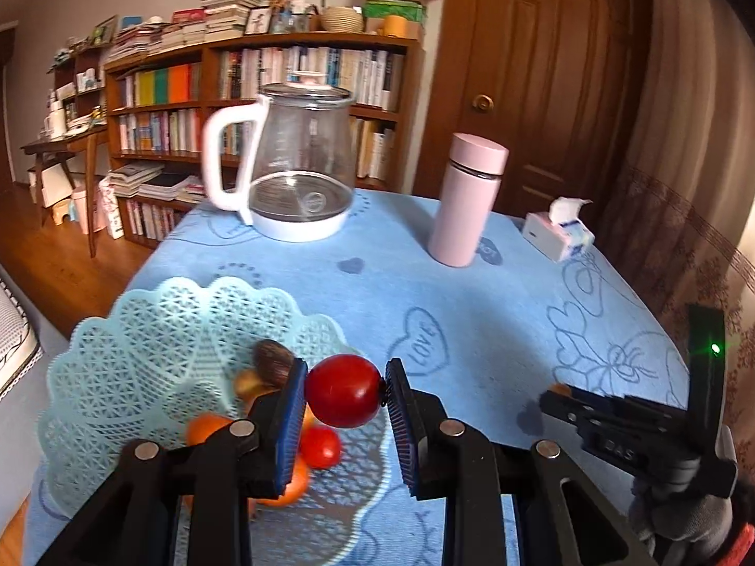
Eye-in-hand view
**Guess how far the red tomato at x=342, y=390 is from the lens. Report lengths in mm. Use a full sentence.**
The distance from the camera to the red tomato at x=342, y=390 is 105 millimeters.

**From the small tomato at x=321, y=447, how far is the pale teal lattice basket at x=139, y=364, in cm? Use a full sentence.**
The real-world distance between the small tomato at x=321, y=447 and the pale teal lattice basket at x=139, y=364 is approximately 14.5 centimeters.

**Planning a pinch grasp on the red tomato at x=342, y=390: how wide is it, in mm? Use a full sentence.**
The red tomato at x=342, y=390 is approximately 28 millimeters in width.

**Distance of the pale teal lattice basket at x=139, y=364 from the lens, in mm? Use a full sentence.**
The pale teal lattice basket at x=139, y=364 is at a depth of 196 millimeters.

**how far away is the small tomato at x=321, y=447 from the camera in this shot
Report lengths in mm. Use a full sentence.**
The small tomato at x=321, y=447 has a depth from the camera of 166 millimeters.

